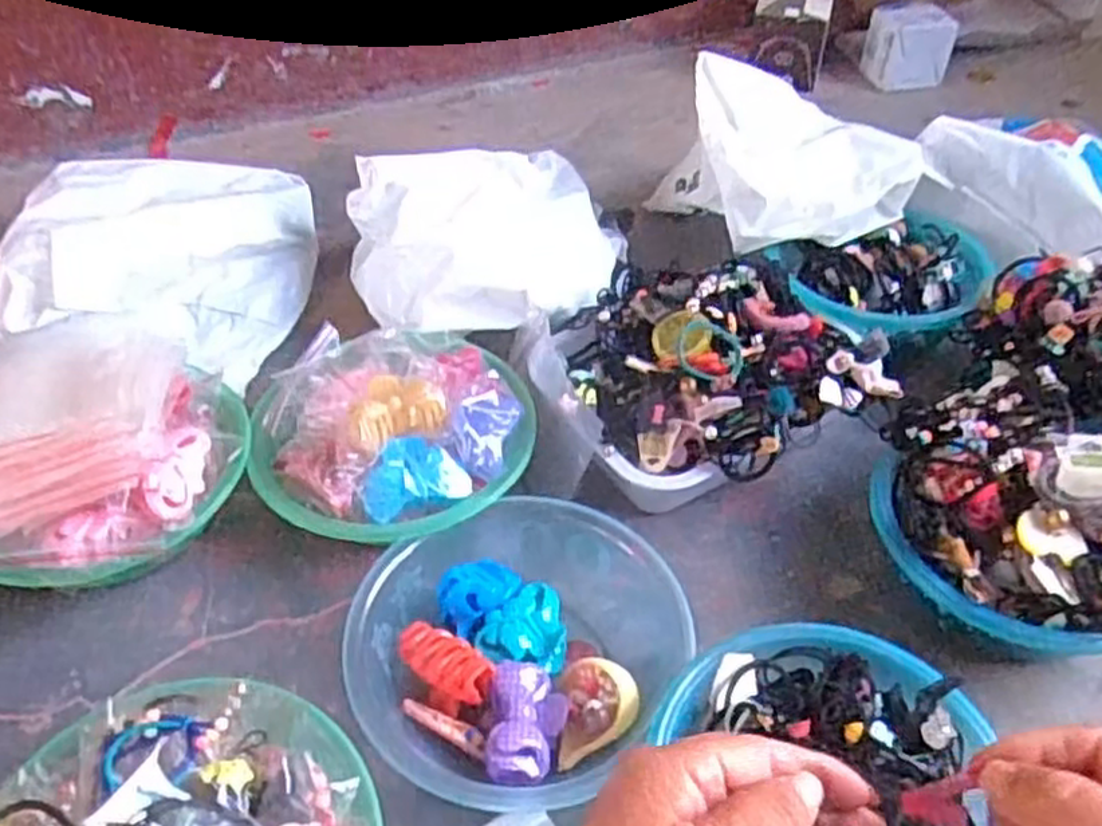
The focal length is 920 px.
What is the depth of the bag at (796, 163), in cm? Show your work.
Opposite edges: (701, 151), (922, 151)
True size ≈ 23.8 cm
Apparent size = 922 - 701 = 221 px
Depth = focal length · true size / apparent size = 920 · 23.8 / 221 = 99.1 cm
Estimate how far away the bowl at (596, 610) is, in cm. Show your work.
Opposite edges: (341, 652), (696, 652)
True size ≈ 26.1 cm
Apparent size = 696 - 341 = 355 px
Depth = focal length · true size / apparent size = 920 · 26.1 / 355 = 67.6 cm
